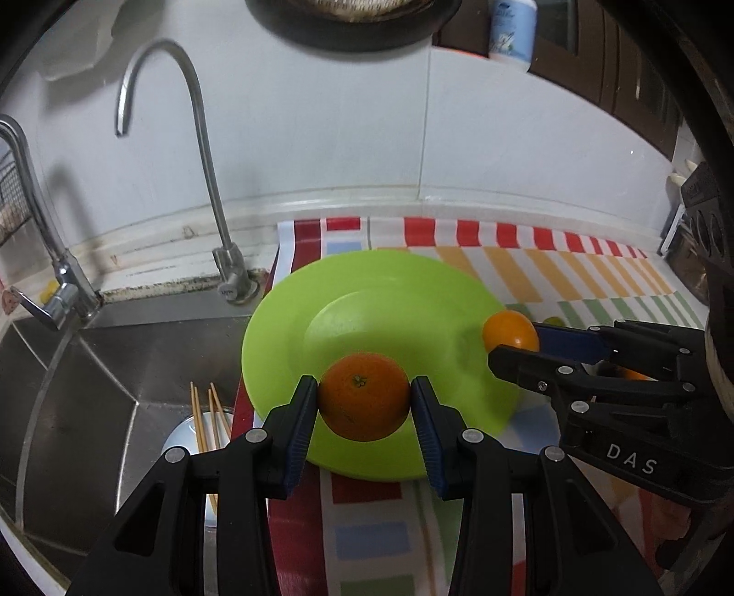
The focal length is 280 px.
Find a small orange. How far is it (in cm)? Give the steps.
Pixel: (363, 389)
Endpoints: (318, 397), (409, 397)
Size in pixels = 409 - 318 = 91 px
Physical size: about 3.8 cm
Depth = focal length * physical size / size in pixels = 280 * 3.8 / 91 = 11.7 cm
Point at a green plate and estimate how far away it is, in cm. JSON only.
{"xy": [406, 307], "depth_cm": 25.0}
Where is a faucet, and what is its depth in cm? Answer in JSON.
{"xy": [235, 288], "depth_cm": 25.0}
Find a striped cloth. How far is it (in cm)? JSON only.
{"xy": [347, 537], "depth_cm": 12.3}
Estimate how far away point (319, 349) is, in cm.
21.5
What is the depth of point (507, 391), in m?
0.175
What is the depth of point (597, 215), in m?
0.363
